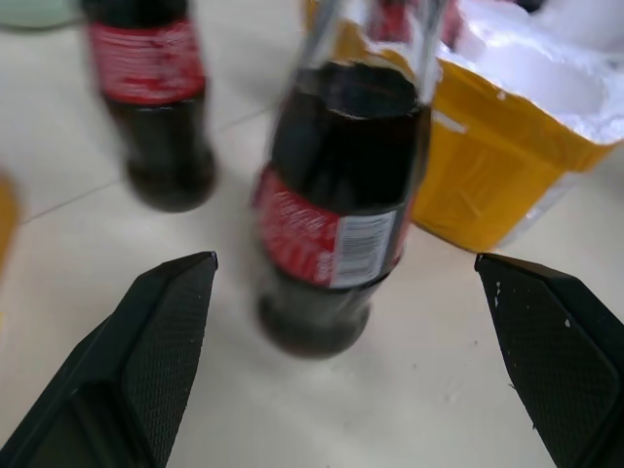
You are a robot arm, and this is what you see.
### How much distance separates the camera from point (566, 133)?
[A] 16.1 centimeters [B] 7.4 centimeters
[A]

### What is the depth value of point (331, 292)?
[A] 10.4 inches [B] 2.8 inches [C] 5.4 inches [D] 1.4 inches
[C]

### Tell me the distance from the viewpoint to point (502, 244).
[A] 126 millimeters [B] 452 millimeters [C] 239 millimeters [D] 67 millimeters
[C]

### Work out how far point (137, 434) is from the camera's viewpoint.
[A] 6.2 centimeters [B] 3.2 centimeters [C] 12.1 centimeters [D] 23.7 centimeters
[A]

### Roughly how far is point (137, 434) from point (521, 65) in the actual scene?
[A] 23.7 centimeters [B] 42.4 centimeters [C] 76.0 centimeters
[A]

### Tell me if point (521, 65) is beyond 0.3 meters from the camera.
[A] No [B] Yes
[A]

